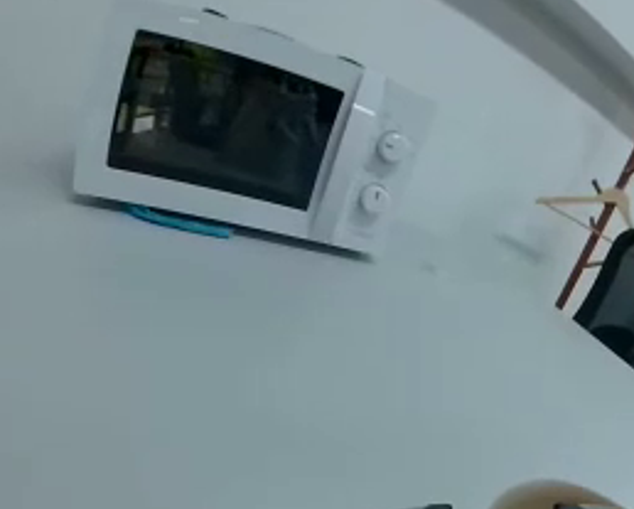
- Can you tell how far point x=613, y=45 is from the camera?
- 82.3 cm.
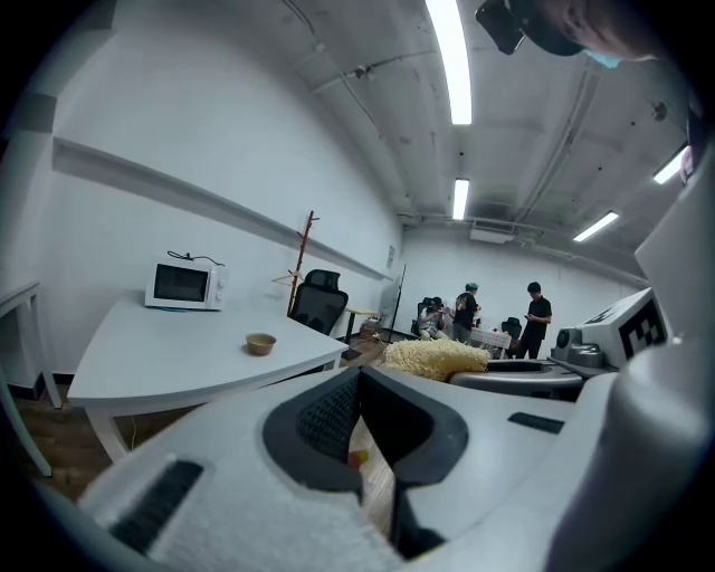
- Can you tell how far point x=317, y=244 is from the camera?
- 201.0 cm.
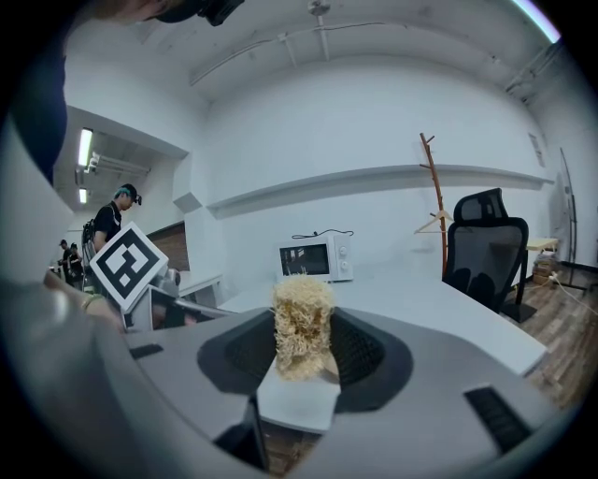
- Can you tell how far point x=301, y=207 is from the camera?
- 126.8 cm.
